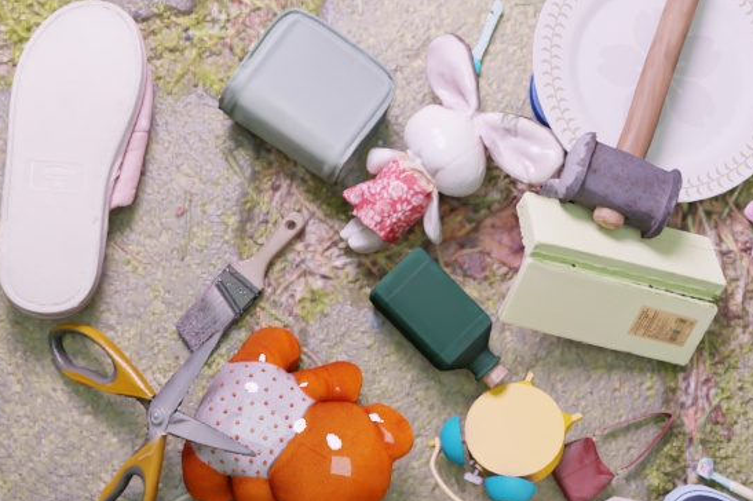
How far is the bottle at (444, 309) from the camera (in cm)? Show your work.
Opposite edges: (390, 270), (501, 380)
Real size across the line of sight ~ 13.3 cm
Size in pixels = sqrt((501 - 390)**2 + (380 - 270)**2) = 156 px
Focal length ~ 1260 px
Depth = focal length * real size / size in pixels = 1260 * 13.3 / 156 = 107.4 cm
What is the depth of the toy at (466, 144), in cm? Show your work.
Opposite edges: (355, 252), (504, 113)
Real size across the line of sight ~ 17.2 cm
Size in pixels = sqrt((504 - 355)**2 + (252 - 113)**2) = 204 px
Depth = focal length * real size / size in pixels = 1260 * 17.2 / 204 = 106.2 cm
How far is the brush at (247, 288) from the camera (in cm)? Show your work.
Opposite edges: (300, 213), (186, 346)
Real size across the line of sight ~ 15.1 cm
Size in pixels = sqrt((300 - 186)**2 + (346 - 213)**2) = 175 px
Depth = focal length * real size / size in pixels = 1260 * 15.1 / 175 = 108.7 cm
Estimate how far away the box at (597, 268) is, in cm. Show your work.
Opposite edges: (522, 258), (718, 308)
Real size across the line of sight ~ 17.2 cm
Size in pixels = sqrt((718 - 522)**2 + (308 - 258)**2) = 202 px
Depth = focal length * real size / size in pixels = 1260 * 17.2 / 202 = 107.3 cm
